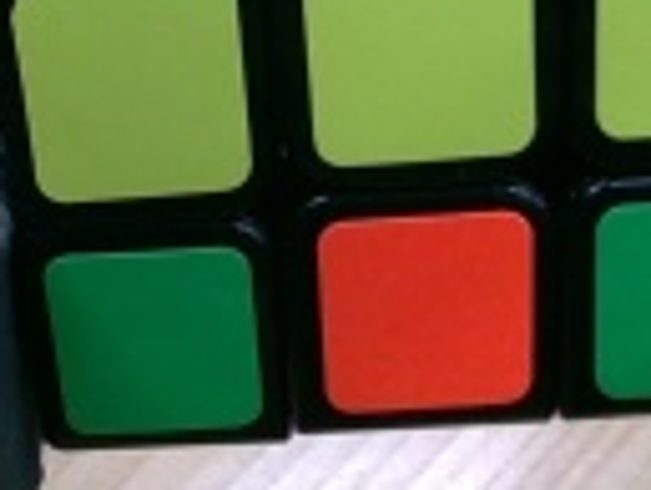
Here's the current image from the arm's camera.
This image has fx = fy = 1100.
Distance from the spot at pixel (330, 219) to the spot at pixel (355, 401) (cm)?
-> 1.5 cm
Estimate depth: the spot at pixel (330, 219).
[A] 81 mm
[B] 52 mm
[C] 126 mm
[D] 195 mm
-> [A] 81 mm
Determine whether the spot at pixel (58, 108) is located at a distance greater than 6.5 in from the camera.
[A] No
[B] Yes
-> [A] No
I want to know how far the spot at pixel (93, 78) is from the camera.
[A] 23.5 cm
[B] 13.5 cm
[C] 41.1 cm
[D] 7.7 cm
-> [D] 7.7 cm
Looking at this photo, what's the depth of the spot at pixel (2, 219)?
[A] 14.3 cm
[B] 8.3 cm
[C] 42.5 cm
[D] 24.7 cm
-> [B] 8.3 cm
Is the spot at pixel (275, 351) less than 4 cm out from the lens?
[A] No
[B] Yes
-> [A] No
